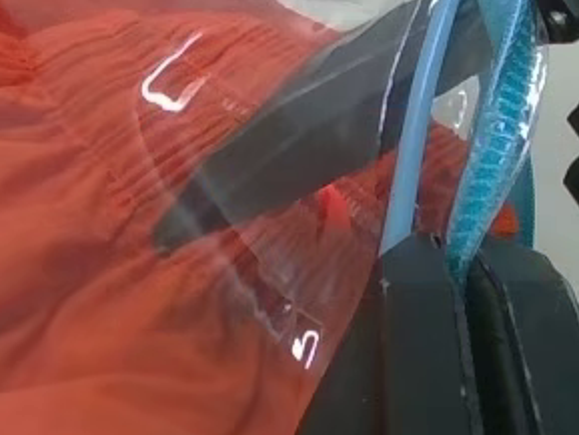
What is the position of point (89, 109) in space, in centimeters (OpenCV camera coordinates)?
(-4.1, -2.2, 16.7)

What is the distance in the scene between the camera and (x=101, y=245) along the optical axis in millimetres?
154

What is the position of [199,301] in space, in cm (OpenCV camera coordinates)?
(-1.6, 1.5, 14.9)

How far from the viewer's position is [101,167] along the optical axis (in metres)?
0.159

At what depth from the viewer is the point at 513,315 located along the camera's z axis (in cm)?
7.0

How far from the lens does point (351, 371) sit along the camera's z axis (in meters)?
0.070

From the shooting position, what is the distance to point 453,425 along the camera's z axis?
6.0 centimetres

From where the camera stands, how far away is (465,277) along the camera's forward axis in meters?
0.079

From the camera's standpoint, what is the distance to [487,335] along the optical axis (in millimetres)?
70

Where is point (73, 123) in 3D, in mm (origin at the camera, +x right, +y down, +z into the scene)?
(-44, -19, 167)

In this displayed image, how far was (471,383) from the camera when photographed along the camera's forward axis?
64mm

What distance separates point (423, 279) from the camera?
76 mm
